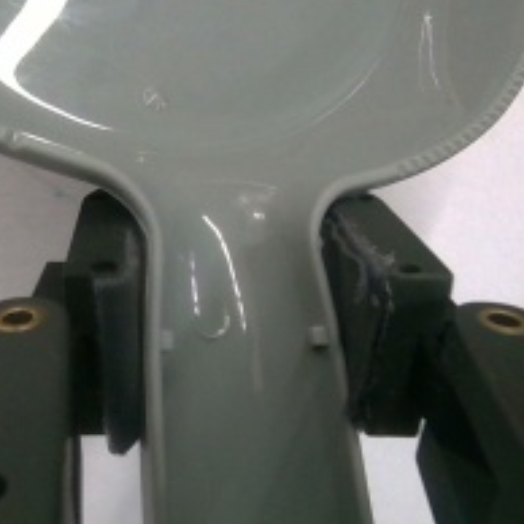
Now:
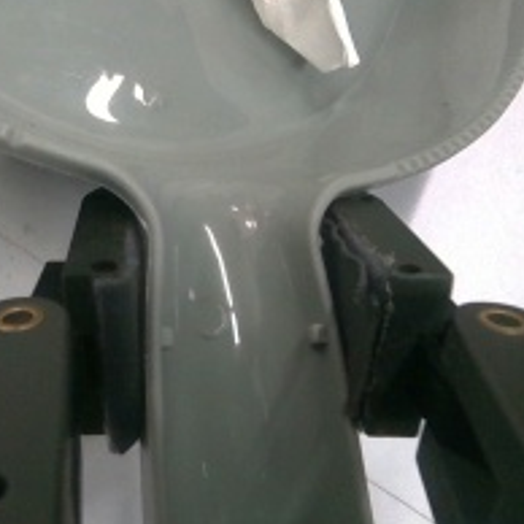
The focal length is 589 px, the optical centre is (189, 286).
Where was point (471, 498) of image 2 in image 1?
on the gripper
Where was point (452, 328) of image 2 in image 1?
on the gripper
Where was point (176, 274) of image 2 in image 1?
moved
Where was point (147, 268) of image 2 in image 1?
on the gripper
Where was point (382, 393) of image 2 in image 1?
on the gripper
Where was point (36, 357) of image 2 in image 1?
on the gripper
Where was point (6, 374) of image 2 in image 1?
on the gripper
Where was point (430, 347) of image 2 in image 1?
on the gripper
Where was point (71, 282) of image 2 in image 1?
on the gripper
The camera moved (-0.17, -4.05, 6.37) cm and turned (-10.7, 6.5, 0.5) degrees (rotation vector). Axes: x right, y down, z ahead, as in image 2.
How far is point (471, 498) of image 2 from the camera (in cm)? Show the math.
In image 1: it moves with the camera, so can't triangulate
Estimated depth ≈ 6.9 cm
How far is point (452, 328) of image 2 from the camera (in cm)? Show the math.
In image 1: it moves with the camera, so can't triangulate
Estimated depth ≈ 7.8 cm
